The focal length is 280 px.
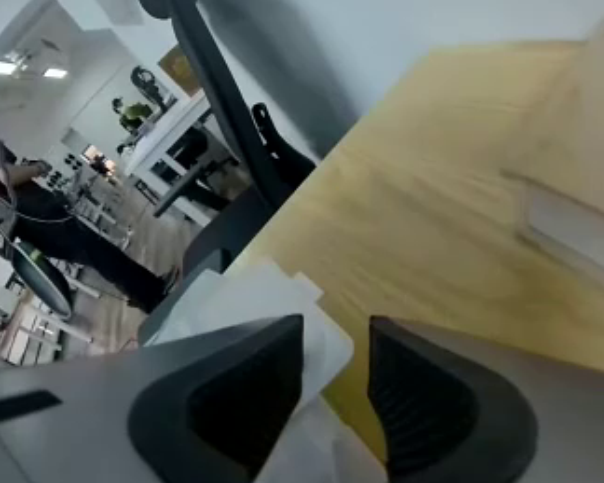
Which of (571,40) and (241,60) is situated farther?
(241,60)

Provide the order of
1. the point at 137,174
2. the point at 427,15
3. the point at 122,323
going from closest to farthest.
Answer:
the point at 427,15 → the point at 137,174 → the point at 122,323

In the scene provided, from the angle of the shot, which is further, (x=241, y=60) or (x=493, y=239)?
(x=241, y=60)

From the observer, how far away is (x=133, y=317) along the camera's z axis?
2362mm

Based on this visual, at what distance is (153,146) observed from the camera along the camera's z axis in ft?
3.833

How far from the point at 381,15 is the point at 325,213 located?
0.791 ft

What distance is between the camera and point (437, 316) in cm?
12.3

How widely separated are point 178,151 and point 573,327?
2593 mm

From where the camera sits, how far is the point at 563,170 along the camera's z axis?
0.103m

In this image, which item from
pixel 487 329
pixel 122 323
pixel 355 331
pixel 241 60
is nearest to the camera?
pixel 487 329

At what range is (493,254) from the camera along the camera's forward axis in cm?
11.6

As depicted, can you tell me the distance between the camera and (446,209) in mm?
145

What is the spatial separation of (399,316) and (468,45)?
25.2 centimetres

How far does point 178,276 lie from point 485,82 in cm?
239.3

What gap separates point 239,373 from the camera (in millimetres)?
75

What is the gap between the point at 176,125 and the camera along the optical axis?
1.143m

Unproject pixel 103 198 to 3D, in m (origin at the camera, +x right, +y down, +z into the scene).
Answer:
(-2.718, -0.482, 3.484)

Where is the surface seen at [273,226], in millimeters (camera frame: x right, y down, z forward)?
(-26, -13, 251)

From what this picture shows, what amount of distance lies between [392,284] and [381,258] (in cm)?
1.9

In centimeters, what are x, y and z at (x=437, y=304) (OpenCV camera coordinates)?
(6.3, 3.2, 12.5)

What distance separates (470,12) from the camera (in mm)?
165

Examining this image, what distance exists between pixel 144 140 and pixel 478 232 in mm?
1831

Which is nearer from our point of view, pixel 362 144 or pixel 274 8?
pixel 362 144
